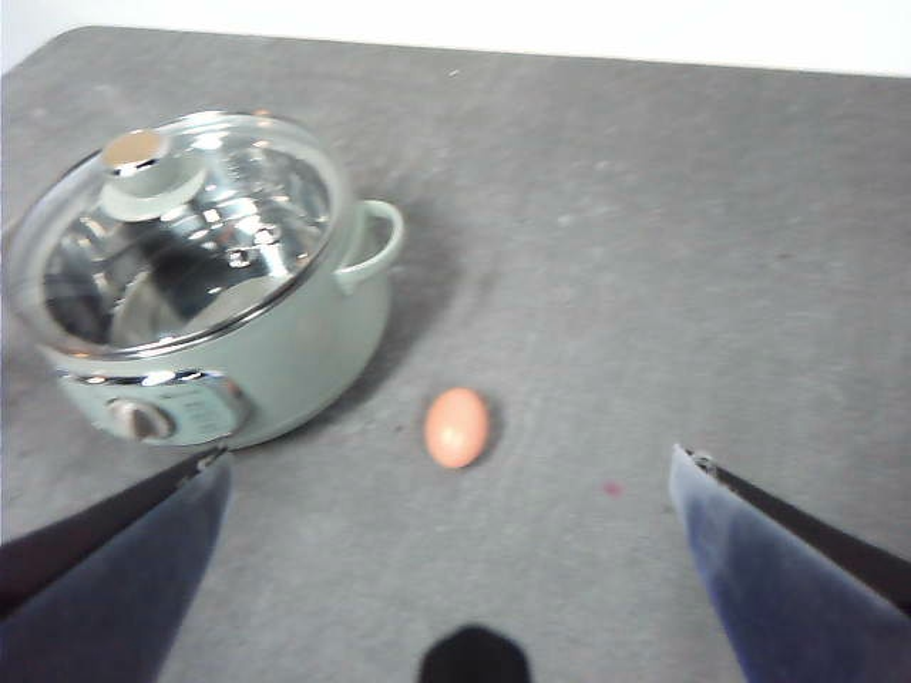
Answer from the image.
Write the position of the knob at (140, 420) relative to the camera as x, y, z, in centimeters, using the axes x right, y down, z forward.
[-20.1, 5.0, 39.7]

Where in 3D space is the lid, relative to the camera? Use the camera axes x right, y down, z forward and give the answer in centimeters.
[-21.8, -8.8, 50.1]

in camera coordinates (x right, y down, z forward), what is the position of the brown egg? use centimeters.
[-0.6, 5.8, 43.0]

